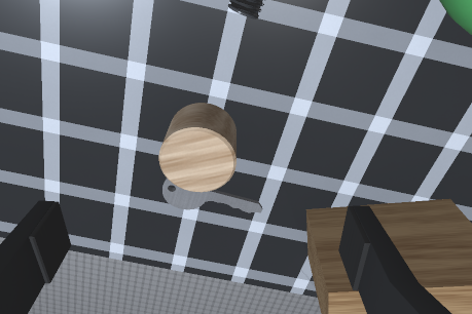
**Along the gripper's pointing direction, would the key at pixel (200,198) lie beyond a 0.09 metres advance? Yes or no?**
no

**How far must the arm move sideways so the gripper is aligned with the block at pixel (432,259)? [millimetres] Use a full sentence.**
To line the gripper up with the block at pixel (432,259), it needs to move 91 millimetres right.

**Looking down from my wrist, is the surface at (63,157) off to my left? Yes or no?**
yes

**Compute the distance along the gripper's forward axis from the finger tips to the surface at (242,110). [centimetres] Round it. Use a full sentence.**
The remaining forward travel before the fingers are even with the surface at (242,110) is 4 centimetres.

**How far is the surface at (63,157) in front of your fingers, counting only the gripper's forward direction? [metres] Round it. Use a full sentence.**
The axial distance from the jaws to the surface at (63,157) is 0.04 metres.

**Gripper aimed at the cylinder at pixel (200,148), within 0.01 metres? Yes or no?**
no

